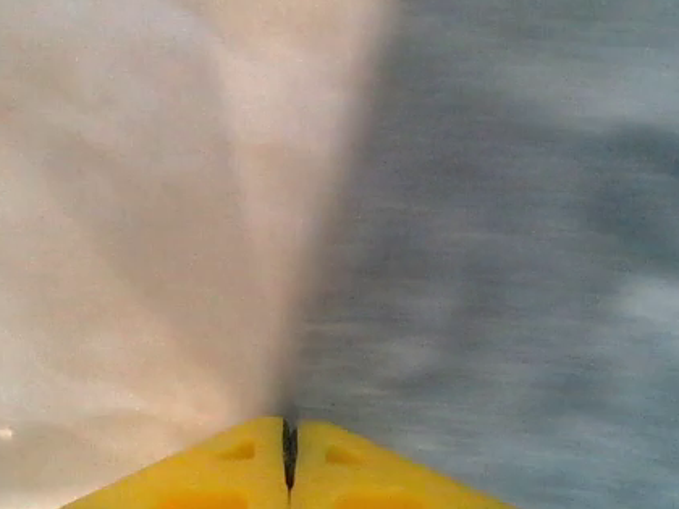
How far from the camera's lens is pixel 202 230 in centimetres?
8.8

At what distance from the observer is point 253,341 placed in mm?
94

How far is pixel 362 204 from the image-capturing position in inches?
3.64

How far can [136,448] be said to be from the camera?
94mm

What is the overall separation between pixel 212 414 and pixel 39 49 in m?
0.06

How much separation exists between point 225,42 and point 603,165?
0.06m

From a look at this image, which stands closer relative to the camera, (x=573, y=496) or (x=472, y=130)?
(x=472, y=130)

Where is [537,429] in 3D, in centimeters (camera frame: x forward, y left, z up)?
(10.9, -3.2, -2.9)

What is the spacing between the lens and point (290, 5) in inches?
3.28

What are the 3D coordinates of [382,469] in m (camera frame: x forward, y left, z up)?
(0.077, -0.005, -0.025)

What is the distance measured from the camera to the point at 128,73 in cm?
8.1

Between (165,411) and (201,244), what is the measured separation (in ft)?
0.09

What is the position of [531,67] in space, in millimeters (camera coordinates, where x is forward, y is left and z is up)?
(93, -28, 27)

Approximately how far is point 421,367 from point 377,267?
18mm

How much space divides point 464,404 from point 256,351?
0.115 feet

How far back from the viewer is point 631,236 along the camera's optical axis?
0.340ft

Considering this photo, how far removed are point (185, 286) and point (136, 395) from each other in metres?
0.02

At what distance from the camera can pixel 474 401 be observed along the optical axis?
0.10 metres

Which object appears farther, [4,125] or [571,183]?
[571,183]

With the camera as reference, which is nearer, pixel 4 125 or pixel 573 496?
pixel 4 125

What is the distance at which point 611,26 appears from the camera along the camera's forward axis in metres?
0.09
